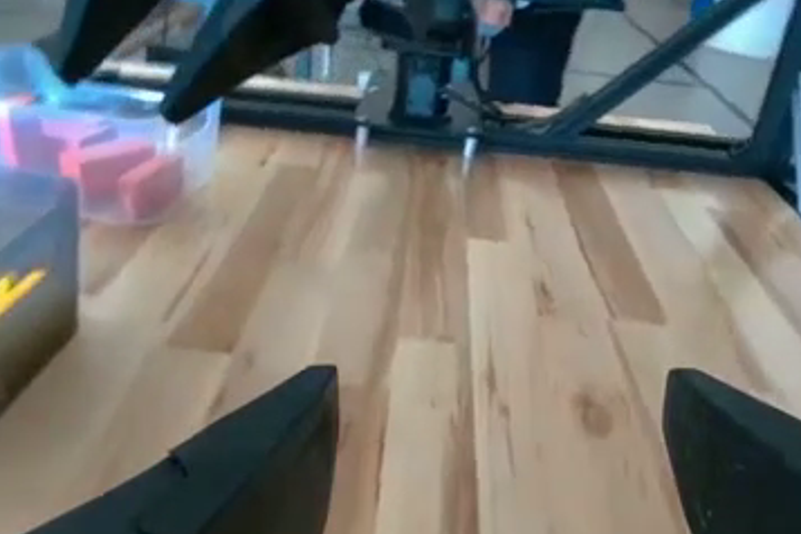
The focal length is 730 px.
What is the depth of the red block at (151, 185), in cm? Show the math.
Physical span ≈ 4.2 cm
Edges: (151, 160), (151, 218)
Apparent span = 218 - 160 = 58 px
Depth = focal length · physical span / apparent span = 730 · 4.2 / 58 = 52.9 cm
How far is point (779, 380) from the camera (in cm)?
42.6
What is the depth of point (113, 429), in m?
0.33
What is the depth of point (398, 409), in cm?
36.7
